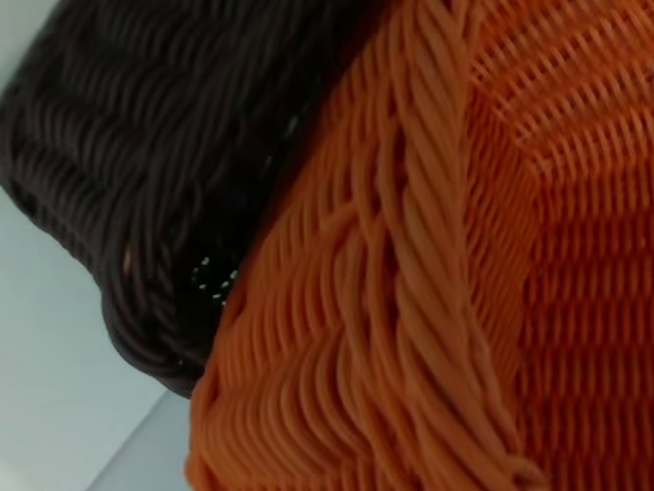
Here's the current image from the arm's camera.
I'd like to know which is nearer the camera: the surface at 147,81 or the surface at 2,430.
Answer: surface at 147,81
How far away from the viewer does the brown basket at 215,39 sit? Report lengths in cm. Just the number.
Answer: 24.8
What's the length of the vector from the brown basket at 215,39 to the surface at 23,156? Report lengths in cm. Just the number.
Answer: 7.6
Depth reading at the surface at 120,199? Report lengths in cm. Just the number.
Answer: 23.9
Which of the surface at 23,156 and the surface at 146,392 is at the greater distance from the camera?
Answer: surface at 146,392
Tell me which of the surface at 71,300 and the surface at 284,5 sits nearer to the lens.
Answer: surface at 284,5
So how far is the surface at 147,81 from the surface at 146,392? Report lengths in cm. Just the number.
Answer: 20.8
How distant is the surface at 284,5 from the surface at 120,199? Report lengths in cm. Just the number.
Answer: 6.5
